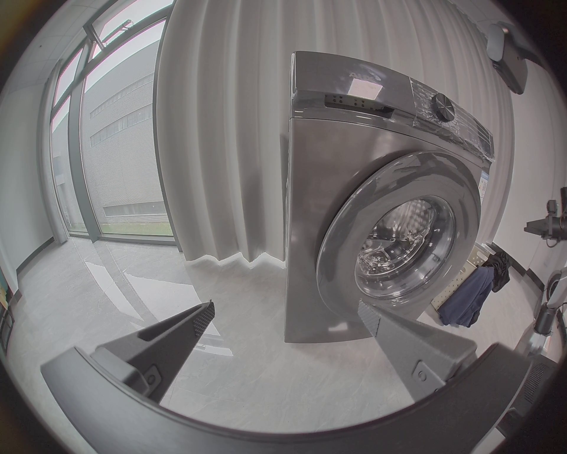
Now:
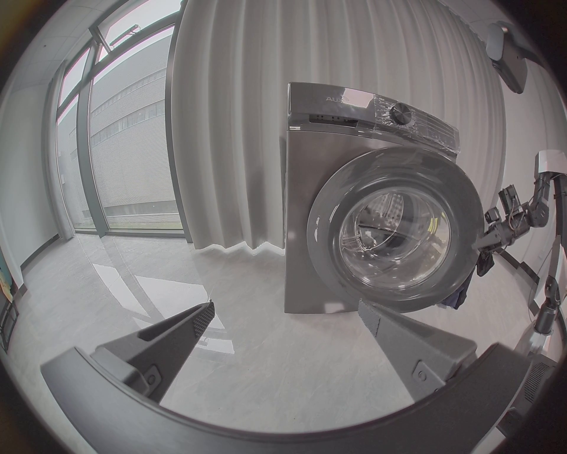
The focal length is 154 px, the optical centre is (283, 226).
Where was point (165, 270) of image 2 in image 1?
[154, 284]
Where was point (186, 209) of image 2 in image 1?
[174, 217]
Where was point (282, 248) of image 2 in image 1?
[282, 259]
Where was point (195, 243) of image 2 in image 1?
[186, 254]
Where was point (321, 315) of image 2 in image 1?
[326, 343]
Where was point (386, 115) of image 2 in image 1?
[427, 107]
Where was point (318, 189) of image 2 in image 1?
[335, 207]
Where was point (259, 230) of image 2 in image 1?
[256, 240]
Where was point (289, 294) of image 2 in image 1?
[290, 326]
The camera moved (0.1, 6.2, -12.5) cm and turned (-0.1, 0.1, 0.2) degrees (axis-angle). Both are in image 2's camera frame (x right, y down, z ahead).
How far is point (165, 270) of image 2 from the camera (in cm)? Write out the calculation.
Match in image 1: (154, 284)
Lens distortion: too large to triangulate
Estimated depth ≈ 87.6 cm
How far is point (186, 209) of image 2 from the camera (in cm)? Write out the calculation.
Match in image 1: (174, 217)
Lens distortion: too large to triangulate
Estimated depth ≈ 92.4 cm
